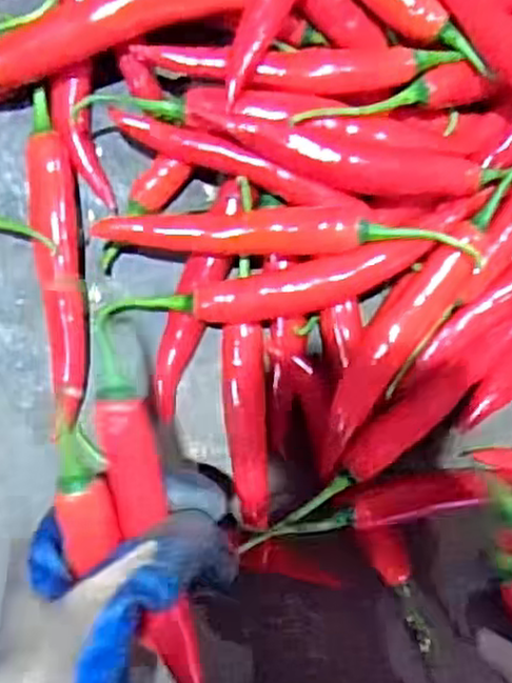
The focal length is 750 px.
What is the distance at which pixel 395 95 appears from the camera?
1.182 feet

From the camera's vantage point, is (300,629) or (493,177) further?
(300,629)

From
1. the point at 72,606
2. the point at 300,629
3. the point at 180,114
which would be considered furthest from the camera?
the point at 300,629

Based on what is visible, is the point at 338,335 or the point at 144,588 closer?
the point at 144,588

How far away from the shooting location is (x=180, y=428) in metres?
0.382

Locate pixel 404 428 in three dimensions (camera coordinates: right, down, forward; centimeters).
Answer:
(7.2, 4.2, 36.0)

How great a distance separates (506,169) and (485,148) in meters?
0.019

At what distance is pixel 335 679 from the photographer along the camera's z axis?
0.396 m

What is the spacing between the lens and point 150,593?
0.266m

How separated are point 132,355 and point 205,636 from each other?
14.9 cm

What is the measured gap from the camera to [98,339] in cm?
37.7

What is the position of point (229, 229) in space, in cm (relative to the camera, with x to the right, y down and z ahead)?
(-1.3, -5.4, 37.0)

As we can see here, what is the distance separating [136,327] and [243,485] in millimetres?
96

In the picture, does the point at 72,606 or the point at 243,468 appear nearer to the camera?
the point at 72,606

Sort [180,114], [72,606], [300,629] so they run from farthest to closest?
[300,629] > [180,114] > [72,606]

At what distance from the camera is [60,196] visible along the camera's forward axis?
359 mm

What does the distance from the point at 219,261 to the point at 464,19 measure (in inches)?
6.32

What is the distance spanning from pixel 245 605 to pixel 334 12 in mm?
302

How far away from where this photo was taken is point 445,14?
353 millimetres

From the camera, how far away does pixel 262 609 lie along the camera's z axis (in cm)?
39.0

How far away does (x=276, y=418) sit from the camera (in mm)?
382

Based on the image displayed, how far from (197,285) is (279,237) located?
4.7 cm

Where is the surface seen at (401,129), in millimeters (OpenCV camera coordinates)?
(72, -104, 373)
